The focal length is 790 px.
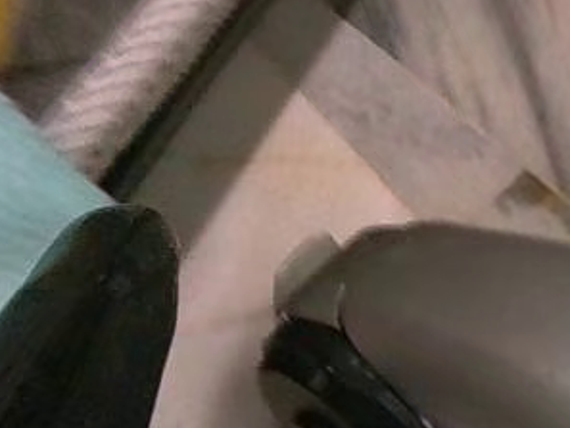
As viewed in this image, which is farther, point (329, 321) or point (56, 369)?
point (329, 321)

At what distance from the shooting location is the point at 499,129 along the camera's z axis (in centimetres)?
72.6

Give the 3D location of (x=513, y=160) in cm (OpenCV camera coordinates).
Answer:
(21.5, -5.0, 72.0)

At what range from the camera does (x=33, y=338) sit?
71mm

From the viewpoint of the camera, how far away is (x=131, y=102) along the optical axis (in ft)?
0.555

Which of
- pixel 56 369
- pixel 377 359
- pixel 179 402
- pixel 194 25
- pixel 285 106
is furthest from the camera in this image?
pixel 285 106

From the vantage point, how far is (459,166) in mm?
702

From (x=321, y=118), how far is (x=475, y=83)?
165mm

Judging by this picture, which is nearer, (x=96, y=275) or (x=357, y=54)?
(x=96, y=275)

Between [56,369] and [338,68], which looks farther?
[338,68]

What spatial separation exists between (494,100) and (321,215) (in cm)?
21.7

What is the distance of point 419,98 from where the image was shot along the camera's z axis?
0.711 metres

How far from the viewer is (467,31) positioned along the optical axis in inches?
29.39

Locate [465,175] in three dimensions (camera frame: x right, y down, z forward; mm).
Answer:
(165, -35, 701)

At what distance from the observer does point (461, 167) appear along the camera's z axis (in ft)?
2.306

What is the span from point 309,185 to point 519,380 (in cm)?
45.8

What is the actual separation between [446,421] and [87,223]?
0.552ft

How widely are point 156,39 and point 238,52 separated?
1.660 ft

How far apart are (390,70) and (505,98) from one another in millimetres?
120

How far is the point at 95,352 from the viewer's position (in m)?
0.073

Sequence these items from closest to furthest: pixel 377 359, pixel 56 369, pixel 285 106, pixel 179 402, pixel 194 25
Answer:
pixel 56 369 < pixel 194 25 < pixel 377 359 < pixel 179 402 < pixel 285 106

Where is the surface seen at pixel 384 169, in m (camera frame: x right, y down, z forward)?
(0.088, -0.039, 0.680)

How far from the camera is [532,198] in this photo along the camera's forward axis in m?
0.713
